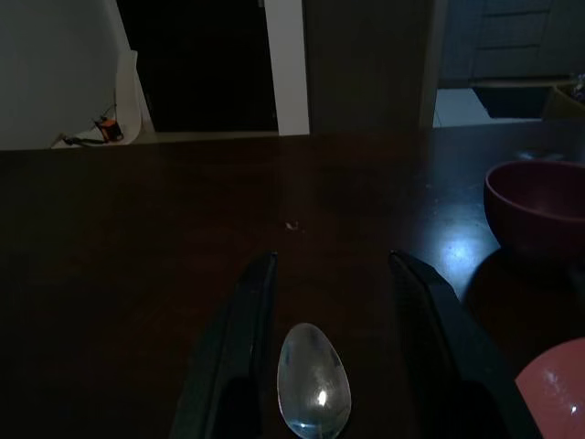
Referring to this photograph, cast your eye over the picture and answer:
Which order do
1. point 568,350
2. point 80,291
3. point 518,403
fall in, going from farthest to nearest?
point 80,291, point 568,350, point 518,403

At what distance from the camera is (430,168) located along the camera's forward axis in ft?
1.457

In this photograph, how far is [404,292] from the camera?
93mm

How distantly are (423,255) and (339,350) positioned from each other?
0.398 ft

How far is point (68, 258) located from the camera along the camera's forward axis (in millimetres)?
357

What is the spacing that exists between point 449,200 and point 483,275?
11.3cm

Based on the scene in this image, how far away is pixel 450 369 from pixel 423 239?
28.4cm

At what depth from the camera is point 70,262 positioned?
0.351 m

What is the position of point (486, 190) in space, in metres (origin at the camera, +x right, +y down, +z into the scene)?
(0.155, -0.018, 0.292)

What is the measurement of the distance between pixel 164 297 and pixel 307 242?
0.431 ft

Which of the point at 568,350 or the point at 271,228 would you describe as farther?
the point at 271,228

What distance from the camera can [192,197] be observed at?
43.3 cm

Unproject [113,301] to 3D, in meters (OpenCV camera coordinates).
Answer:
(-0.143, 0.071, 0.304)

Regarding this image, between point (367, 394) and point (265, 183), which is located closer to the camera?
point (367, 394)

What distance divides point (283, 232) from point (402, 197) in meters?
0.137

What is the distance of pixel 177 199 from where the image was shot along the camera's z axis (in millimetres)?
429

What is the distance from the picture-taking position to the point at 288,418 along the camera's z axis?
0.199m

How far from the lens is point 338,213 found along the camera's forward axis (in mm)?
380

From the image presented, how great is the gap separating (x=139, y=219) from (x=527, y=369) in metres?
0.363

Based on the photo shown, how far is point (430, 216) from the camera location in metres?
0.364

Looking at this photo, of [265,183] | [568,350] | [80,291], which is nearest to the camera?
[568,350]

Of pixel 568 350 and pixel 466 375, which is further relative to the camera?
pixel 568 350

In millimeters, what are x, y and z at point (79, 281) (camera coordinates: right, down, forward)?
(-184, 59, 328)
